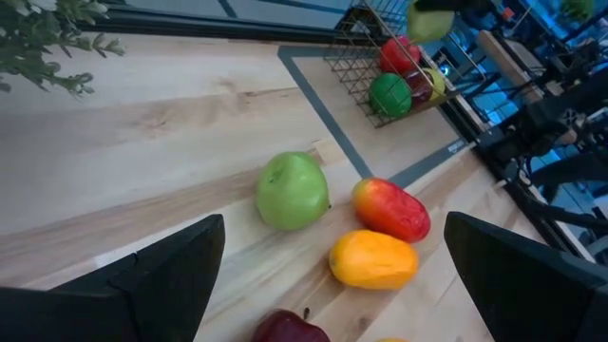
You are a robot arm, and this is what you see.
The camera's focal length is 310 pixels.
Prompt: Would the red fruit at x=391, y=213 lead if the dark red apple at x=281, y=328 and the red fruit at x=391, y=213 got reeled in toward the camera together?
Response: no

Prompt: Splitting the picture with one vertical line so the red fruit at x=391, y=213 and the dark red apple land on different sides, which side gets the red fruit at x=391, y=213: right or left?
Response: right

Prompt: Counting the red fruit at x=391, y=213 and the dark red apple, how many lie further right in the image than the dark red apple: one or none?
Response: one

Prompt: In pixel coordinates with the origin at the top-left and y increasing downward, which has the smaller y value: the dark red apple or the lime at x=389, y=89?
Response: the lime

